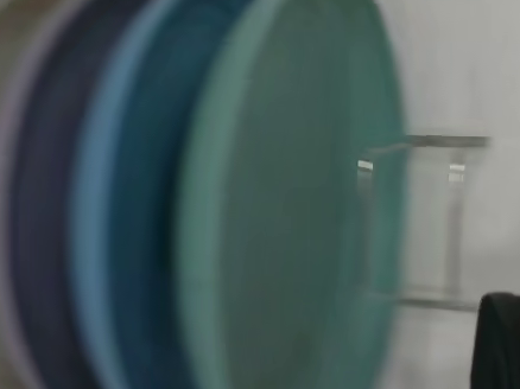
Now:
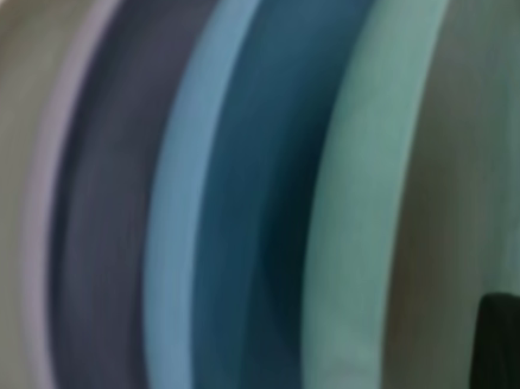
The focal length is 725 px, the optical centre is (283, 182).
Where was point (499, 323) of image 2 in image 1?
on the gripper
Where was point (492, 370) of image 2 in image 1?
on the gripper
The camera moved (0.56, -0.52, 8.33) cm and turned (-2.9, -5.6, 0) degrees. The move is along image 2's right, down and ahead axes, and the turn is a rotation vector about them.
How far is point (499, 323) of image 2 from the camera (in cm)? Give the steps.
In image 1: it moves with the camera, so can't triangulate
Depth by eye ~ 11.4 cm
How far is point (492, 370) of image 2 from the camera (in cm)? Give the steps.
In image 1: it moves with the camera, so can't triangulate
Depth by eye ~ 10.4 cm
